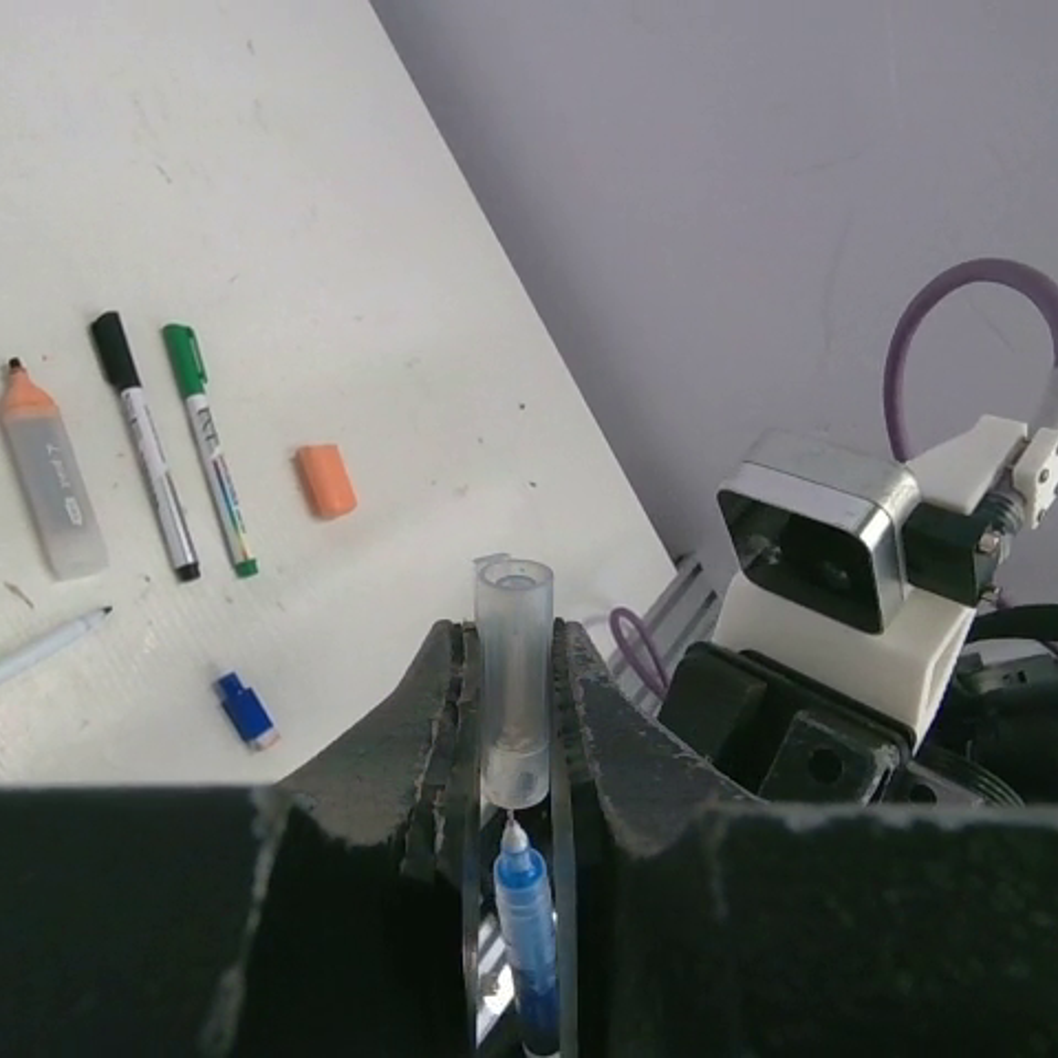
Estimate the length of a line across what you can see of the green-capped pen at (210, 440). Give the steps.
True span ≈ 13.8 cm
Edges: (176, 325), (251, 574)
Apparent span = √((251 − 176)² + (574 − 325)²) = 260 px
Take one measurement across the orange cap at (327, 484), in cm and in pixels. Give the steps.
True span ≈ 4.3 cm
Edges: (314, 446), (338, 516)
Apparent span = √((338 − 314)² + (516 − 446)²) = 74 px
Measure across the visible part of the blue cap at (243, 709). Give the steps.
True span ≈ 3.4 cm
Edges: (225, 678), (261, 738)
Apparent span = √((261 − 225)² + (738 − 678)²) = 70 px
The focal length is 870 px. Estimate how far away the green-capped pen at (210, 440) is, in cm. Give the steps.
Depth = focal length × true span ÷ apparent span = 870 × 13.8 ÷ 260 = 46.2 cm
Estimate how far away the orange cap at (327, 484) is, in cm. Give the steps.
Depth = focal length × true span ÷ apparent span = 870 × 4.3 ÷ 74 = 50.6 cm
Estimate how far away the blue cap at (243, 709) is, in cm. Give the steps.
Depth = focal length × true span ÷ apparent span = 870 × 3.4 ÷ 70 = 42.3 cm
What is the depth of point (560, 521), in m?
0.67
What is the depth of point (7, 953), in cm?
3.0
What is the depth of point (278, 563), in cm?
46.7
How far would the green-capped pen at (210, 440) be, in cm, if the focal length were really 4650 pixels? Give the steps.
Depth = focal length × true span ÷ apparent span = 4650 × 13.8 ÷ 260 = 246.8 cm
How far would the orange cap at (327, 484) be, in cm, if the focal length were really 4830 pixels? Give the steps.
Depth = focal length × true span ÷ apparent span = 4830 × 4.3 ÷ 74 = 280.7 cm
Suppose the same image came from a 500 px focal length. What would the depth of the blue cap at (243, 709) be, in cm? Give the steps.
Depth = focal length × true span ÷ apparent span = 500 × 3.4 ÷ 70 = 24.3 cm
